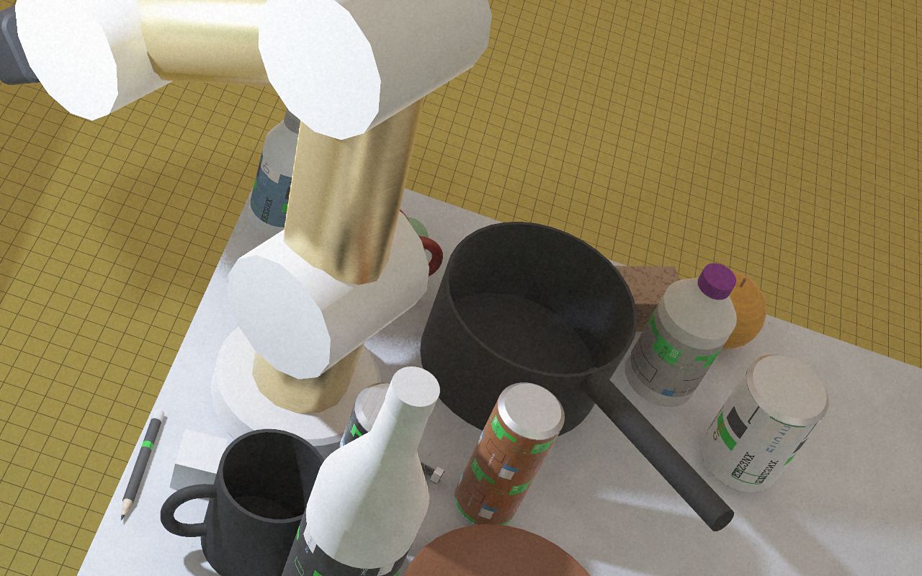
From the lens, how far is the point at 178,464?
3.796ft

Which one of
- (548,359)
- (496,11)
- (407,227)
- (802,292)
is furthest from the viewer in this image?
(496,11)

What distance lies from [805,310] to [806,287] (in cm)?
5.2

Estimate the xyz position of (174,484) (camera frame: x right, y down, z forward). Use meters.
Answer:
(-0.221, 0.151, 1.176)

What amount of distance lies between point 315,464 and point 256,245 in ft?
0.985

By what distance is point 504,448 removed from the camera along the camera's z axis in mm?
1156

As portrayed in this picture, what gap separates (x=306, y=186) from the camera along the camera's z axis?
1.055 metres

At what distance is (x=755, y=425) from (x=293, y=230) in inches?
17.11

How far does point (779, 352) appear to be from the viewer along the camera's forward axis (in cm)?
145.7

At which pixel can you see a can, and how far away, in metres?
(763, 423), 1.262 metres

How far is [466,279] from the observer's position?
4.482 feet

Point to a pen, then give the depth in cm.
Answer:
[142, 461], 117.9 cm

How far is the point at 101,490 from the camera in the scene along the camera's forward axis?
185.7 cm

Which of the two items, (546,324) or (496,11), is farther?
(496,11)

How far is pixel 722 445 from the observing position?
51.56 inches

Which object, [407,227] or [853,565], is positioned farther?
[853,565]

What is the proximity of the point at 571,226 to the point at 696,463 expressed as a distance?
107.6 cm

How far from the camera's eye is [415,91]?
3.195 feet

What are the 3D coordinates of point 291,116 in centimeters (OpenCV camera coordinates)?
(-14.4, -14.6, 129.2)
